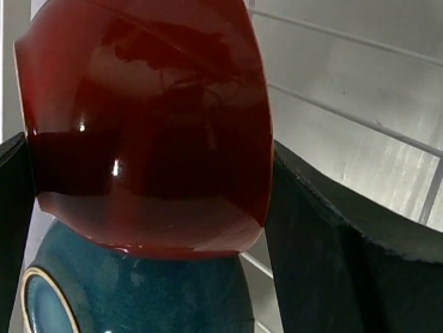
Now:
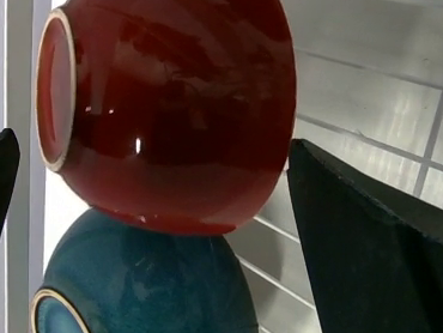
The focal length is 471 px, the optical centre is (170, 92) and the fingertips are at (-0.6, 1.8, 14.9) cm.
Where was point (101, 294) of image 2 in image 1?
[88, 276]
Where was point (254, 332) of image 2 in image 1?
[250, 326]
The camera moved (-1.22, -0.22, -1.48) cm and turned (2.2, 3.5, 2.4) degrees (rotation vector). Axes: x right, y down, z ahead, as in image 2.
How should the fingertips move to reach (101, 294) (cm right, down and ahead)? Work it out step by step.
Same point in image 1: (88, 276)
Lens distortion: small
Without the rotation = (88, 276) rotated by (-2.2, -3.5, -2.4) degrees = (65, 304)
Disparity in x = 65 − 101 = -36 px
Pixels from centre = 65 − 170 = -105 px
Depth = (focal length × move right − pixels from centre × move ahead) / disparity = (471 × (-1.22) − (-105) × (-1.48)) / (-36) = (-574.62 − 155.4) / (-36) = -730.02 / (-36) = 20.3 cm
Right of the camera = (x − centre x) × depth / focal length = (101 − 170) × 20.3 / 471 = -3.0 cm
Down from the camera = (y − centre y) × depth / focal length = (294 − 92) × 20.3 / 471 = 8.7 cm
From the fingertips = (right, down, depth) − fingertips = (-3.0, 8.7, 20.3) − (-0.6, 1.8, 14.9) = (-2.4, 6.9, 5.4) cm
Between the fingers? no
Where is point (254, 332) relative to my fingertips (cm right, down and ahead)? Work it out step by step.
Same point in image 1: (250, 326)
Lens distortion: small
Without the rotation = (250, 326) rotated by (-2.2, -3.5, -2.4) degrees = (232, 344)
Disparity in x = 232 − 254 = -22 px
Pixels from centre = 232 − 170 = 62 px
Depth = (focal length × move right − pixels from centre × move ahead) / disparity = (471 × (-1.22) − 62 × (-1.48)) / (-22) = (-574.62 − (-91.76)) / (-22) = -482.86 / (-22) = 21.9 cm
Right of the camera = (x − centre x) × depth / focal length = (254 − 170) × 21.9 / 471 = 3.9 cm
Down from the camera = (y − centre y) × depth / focal length = (332 − 92) × 21.9 / 471 = 11.2 cm
From the fingertips = (right, down, depth) − fingertips = (3.9, 11.2, 21.9) − (-0.6, 1.8, 14.9) = (4.5, 9.4, 7.0) cm
Between the fingers? no
